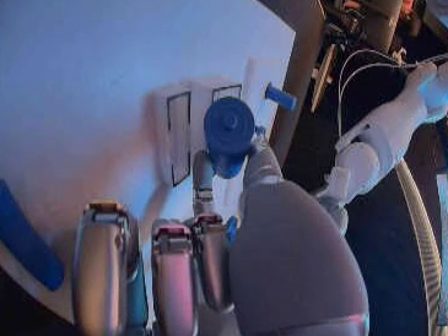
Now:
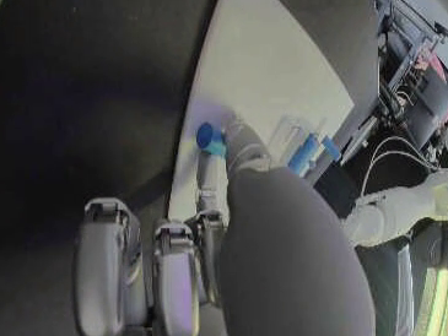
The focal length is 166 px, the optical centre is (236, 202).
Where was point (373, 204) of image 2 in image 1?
[357, 140]
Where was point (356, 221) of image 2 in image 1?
[344, 172]
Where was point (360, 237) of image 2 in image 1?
[354, 187]
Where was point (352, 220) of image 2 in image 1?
[339, 173]
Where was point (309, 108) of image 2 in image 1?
[207, 59]
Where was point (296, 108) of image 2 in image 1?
[171, 72]
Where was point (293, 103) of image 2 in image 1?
[157, 67]
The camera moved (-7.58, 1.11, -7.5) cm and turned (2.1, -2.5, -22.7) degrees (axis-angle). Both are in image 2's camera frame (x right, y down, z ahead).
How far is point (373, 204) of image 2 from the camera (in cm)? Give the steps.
Same point in image 1: (357, 140)
Lens distortion: too large to triangulate
Depth ≈ 36.4 cm
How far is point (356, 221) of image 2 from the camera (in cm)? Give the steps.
Same point in image 1: (344, 172)
Lens distortion: too large to triangulate
Depth ≈ 35.1 cm
